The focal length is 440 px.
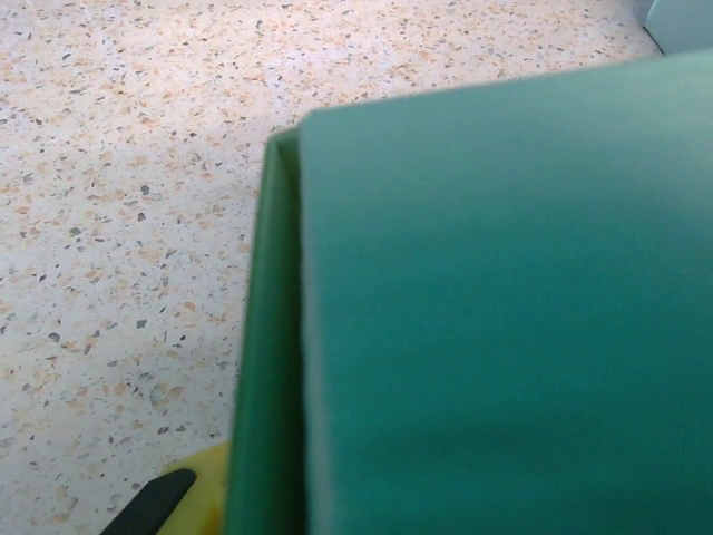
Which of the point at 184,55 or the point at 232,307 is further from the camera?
the point at 184,55

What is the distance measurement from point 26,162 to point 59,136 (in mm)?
16

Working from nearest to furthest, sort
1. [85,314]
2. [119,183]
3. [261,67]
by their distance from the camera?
[85,314] < [119,183] < [261,67]

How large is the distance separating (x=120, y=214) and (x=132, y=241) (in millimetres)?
13

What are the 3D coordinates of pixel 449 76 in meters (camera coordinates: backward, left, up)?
(-0.186, -0.040, 0.082)

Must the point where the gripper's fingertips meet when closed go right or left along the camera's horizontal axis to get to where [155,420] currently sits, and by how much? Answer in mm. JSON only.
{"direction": "left", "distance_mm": 56}

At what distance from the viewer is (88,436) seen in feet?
0.380

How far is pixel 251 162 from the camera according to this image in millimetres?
162

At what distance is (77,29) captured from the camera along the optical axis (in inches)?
7.89

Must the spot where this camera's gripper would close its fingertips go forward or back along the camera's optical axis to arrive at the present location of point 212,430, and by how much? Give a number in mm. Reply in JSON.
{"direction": "forward", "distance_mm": 24}

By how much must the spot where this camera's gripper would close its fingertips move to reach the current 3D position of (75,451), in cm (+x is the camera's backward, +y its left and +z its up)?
(-2.1, 7.6, -1.5)

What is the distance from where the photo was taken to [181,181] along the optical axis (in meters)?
0.158

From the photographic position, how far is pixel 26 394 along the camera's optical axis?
0.398 feet

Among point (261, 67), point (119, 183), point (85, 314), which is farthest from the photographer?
point (261, 67)

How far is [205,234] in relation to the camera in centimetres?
14.7

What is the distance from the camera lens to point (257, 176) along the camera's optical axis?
0.522 ft

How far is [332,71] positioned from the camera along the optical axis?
0.187m

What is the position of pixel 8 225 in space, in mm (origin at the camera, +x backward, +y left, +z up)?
(-148, 120, 14)

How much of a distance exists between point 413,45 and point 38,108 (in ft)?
0.530

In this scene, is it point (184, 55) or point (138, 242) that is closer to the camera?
point (138, 242)

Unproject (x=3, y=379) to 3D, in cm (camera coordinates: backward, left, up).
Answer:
(-12.3, 10.1, -3.2)

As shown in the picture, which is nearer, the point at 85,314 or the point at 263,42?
the point at 85,314

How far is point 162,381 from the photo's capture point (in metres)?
0.123

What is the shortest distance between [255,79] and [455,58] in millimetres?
88

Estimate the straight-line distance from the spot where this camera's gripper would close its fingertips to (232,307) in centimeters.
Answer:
6.1

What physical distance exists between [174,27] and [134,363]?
16.1 centimetres
